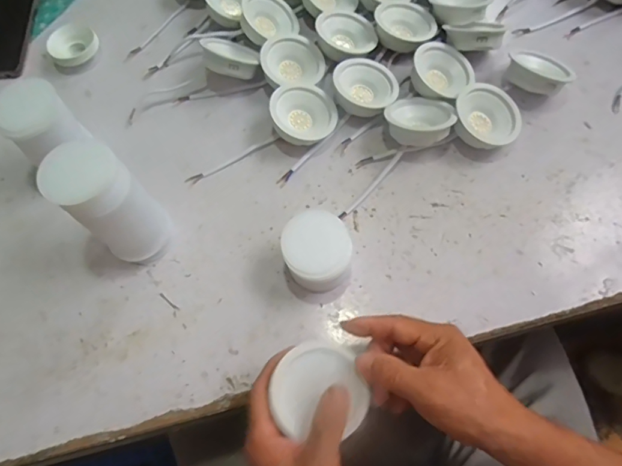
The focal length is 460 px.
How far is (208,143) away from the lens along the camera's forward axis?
1.666 ft

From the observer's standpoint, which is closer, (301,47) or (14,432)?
(14,432)

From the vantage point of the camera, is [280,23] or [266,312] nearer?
[266,312]

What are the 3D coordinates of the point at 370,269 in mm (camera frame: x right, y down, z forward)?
(57, 35, 440)

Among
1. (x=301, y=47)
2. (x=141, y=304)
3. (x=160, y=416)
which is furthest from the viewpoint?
(x=301, y=47)

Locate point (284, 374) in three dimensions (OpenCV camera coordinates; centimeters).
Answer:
(-1.9, 10.5, 34.0)

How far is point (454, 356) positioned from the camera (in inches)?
12.92

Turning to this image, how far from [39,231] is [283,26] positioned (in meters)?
0.358

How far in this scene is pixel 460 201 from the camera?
1.518 feet

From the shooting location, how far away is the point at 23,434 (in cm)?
39.9

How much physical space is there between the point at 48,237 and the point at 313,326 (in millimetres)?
289

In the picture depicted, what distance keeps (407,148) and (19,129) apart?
1.226 feet

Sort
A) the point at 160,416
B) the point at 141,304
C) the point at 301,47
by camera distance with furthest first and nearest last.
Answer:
the point at 301,47, the point at 141,304, the point at 160,416

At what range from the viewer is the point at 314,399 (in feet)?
1.105

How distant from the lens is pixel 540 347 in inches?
22.01

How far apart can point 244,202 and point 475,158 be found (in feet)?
0.809

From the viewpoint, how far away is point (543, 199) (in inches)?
18.10

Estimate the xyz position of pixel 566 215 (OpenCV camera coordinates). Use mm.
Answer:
(250, -17, 450)

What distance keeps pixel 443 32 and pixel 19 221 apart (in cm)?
50.4

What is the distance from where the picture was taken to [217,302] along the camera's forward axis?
1.430 feet

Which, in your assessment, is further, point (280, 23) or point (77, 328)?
point (280, 23)

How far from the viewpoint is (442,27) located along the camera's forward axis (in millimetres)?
518

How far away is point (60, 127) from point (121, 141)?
6.9cm
